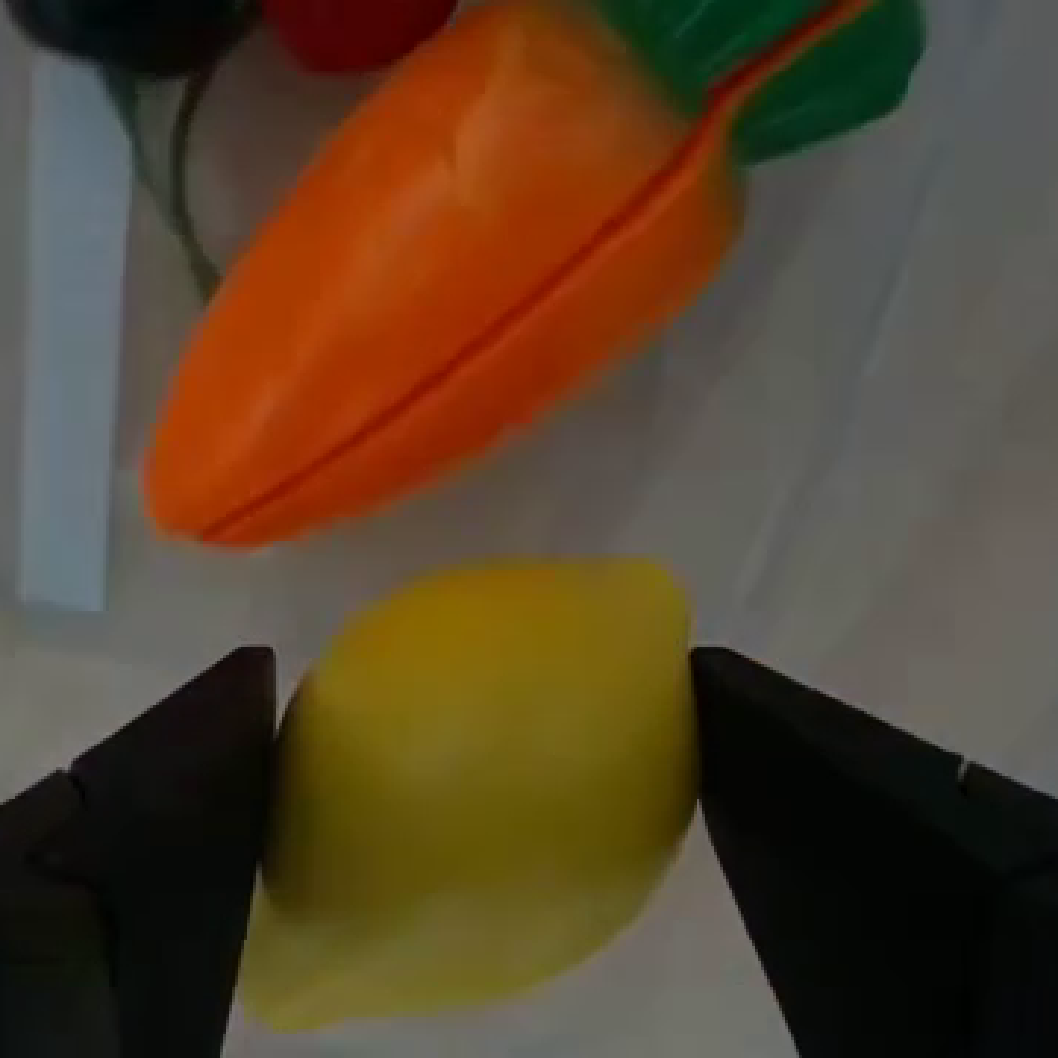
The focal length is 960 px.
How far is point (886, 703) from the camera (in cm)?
16.4
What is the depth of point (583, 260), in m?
0.09
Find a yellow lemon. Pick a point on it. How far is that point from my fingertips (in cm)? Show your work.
Where the fingertips would meet: at (485, 705), depth ≈ 11.0 cm
Yellow lemon: at (480, 771), depth ≈ 8.3 cm
Ahead = object depth - fingertip depth = 8.3 - 11.0 = -2.7 cm
Right of the fingertips ≈ -0.3 cm
Down from the fingertips ≈ 0.1 cm
Total distance = √(ahead² + right² + down²) = √((-2.7)² + (-0.3)² + 0.1²) = 2.7 cm
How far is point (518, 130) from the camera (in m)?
0.08
